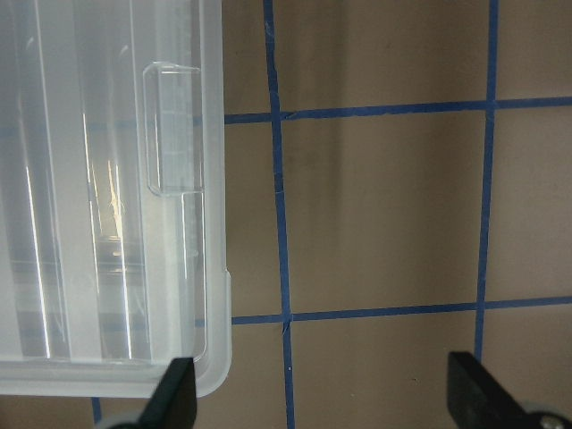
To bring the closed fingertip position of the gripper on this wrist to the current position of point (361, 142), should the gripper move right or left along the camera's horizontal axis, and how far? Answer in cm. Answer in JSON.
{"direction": "right", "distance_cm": 6.7}

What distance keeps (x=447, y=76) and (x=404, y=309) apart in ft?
0.899

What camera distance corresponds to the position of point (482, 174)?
471 millimetres

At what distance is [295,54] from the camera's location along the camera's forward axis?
43.8 centimetres

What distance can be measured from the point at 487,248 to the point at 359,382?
0.754 feet

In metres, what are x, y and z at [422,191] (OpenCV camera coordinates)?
(0.150, -0.023, 0.474)

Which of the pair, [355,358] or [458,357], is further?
[355,358]

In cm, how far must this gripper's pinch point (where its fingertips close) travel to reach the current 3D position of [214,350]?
19.0

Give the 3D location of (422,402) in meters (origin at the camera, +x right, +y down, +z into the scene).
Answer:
(0.169, 0.247, 0.532)

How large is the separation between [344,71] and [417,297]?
278 millimetres

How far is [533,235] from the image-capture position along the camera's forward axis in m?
0.489

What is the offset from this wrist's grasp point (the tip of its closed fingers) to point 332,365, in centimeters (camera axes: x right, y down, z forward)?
(4.1, 13.2, 35.7)

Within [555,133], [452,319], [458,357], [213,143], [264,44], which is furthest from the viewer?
[452,319]

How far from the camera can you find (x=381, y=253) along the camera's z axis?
0.488m

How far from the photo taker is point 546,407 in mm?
539

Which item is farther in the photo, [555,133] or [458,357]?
[555,133]

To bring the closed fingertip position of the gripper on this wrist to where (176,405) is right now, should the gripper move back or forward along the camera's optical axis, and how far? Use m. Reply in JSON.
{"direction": "back", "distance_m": 0.038}

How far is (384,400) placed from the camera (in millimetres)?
530

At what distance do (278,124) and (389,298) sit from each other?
245 mm

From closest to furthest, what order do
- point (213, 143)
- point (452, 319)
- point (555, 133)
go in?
point (213, 143) < point (555, 133) < point (452, 319)

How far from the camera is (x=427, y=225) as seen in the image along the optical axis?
0.482 m

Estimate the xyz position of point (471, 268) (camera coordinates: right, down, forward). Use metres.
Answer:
(0.216, 0.068, 0.495)

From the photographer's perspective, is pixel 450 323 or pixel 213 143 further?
pixel 450 323

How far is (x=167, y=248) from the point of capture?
0.311m

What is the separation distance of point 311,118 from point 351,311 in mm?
235

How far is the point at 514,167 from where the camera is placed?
47.1 centimetres

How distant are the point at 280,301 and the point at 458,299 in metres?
0.217
